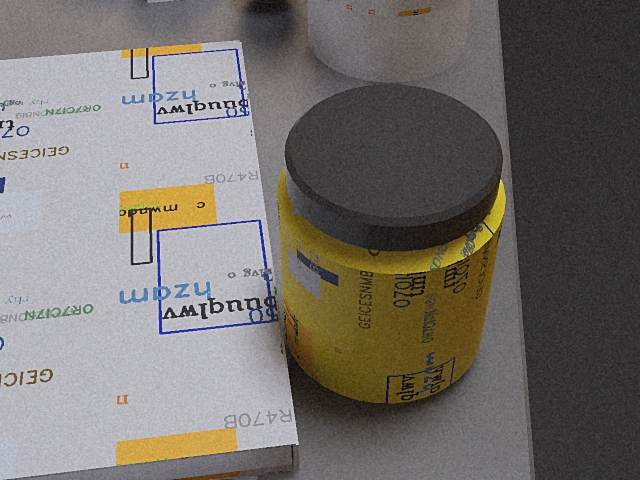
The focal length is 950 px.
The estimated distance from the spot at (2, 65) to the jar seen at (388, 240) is 28 cm.
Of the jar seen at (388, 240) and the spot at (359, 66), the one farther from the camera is the spot at (359, 66).
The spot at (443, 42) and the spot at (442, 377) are 21 cm apart.
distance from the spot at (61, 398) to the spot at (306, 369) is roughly 9 cm
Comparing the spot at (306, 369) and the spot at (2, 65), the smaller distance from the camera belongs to the spot at (306, 369).
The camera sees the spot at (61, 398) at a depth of 34 cm.
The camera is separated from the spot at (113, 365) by 35 cm.
